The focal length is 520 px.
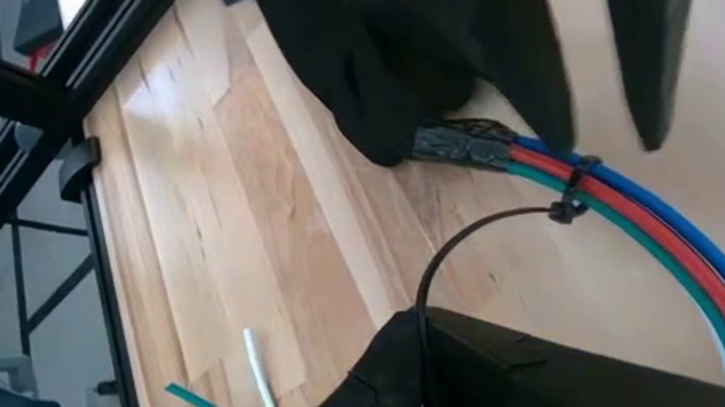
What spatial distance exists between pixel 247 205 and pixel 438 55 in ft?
0.462

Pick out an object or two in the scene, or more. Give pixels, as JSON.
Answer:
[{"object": "cables", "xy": [656, 250]}, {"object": "black zip tie", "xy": [565, 210]}]

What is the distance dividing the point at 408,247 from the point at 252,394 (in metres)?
0.118

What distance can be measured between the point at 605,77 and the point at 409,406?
0.606 feet

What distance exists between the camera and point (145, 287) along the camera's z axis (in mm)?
354

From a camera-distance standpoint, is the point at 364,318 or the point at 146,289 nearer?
the point at 364,318

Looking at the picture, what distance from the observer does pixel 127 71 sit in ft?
1.418

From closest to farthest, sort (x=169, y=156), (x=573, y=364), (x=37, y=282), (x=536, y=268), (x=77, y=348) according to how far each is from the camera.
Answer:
(x=573, y=364) < (x=536, y=268) < (x=169, y=156) < (x=77, y=348) < (x=37, y=282)

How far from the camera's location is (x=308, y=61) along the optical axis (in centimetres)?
28.9

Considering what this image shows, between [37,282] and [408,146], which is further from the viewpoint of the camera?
[37,282]

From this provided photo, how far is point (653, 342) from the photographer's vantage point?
169 millimetres

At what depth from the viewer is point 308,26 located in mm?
290

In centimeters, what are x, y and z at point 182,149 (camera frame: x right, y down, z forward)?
(-12.4, -3.7, 36.3)

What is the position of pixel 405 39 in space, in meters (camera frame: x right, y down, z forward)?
(0.020, -0.078, 0.254)

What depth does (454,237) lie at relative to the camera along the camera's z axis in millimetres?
222

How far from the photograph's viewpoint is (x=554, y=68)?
0.145 metres

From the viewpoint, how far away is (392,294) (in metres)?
0.234

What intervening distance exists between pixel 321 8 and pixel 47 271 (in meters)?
2.262
